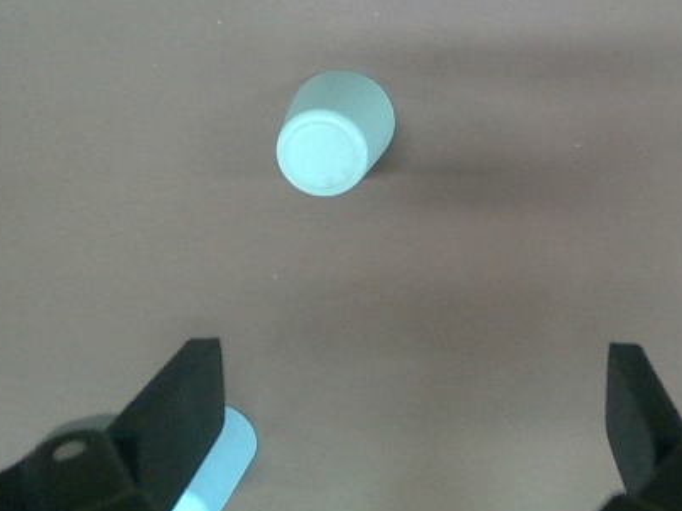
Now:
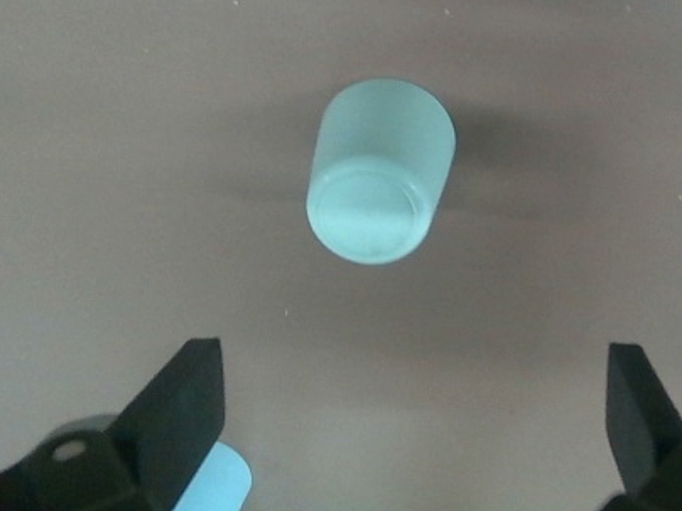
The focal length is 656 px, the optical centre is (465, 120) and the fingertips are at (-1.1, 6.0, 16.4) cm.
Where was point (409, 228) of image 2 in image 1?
[353, 164]
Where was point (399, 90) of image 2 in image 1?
[346, 75]
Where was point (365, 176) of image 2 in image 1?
[317, 124]
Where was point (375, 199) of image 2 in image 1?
[326, 142]
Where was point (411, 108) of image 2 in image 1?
[354, 85]
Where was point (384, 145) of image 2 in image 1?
[331, 104]
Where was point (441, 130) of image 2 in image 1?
[380, 102]
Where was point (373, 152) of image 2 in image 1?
[323, 108]
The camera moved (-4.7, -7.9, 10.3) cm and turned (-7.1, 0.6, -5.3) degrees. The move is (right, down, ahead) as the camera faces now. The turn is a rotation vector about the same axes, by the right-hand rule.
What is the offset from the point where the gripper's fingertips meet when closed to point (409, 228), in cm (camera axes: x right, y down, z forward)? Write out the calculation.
Same point in image 1: (353, 164)
Lens distortion: small
Without the rotation = (353, 164) rotated by (7.1, -0.6, 5.3) degrees = (346, 72)
Parallax in y = 72 − 228 = -156 px
Pixels from centre = 72 − 120 = -48 px
Depth = (focal length × move down − pixels from centre × move ahead) / parallax = (656 × (-7.9) − (-48) × 10.3) / (-156) = (-5182.4 − (-494.4)) / (-156) = -4688 / (-156) = 30.1 cm
Right of the camera = (x − centre x) × depth / focal length = (409 − 465) × 30.1 / 656 = -2.6 cm
Down from the camera = (y − centre y) × depth / focal length = (228 − 120) × 30.1 / 656 = 5.0 cm
Offset = (right, down, depth) − fingertips = (-2.6, 5.0, 30.1) − (-1.1, 6.0, 16.4) = (-1.5, -1.0, 13.7) cm
Between the fingers? no
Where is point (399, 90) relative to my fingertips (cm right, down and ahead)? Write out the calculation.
Same point in image 1: (346, 75)
Lens distortion: small
Without the rotation = (346, 75) rotated by (7.1, -0.6, 5.3) degrees = (345, -19)
Parallax in y = -19 − 90 = -109 px
Pixels from centre = -19 − 120 = -139 px
Depth = (focal length × move down − pixels from centre × move ahead) / parallax = (656 × (-7.9) − (-139) × 10.3) / (-109) = (-5182.4 − (-1431.7)) / (-109) = -3750.7 / (-109) = 34.4 cm
Right of the camera = (x − centre x) × depth / focal length = (399 − 465) × 34.4 / 656 = -3.5 cm
Down from the camera = (y − centre y) × depth / focal length = (90 − 120) × 34.4 / 656 = -1.6 cm
Offset = (right, down, depth) − fingertips = (-3.5, -1.6, 34.4) − (-1.1, 6.0, 16.4) = (-2.4, -7.6, 18.0) cm
Between the fingers? no
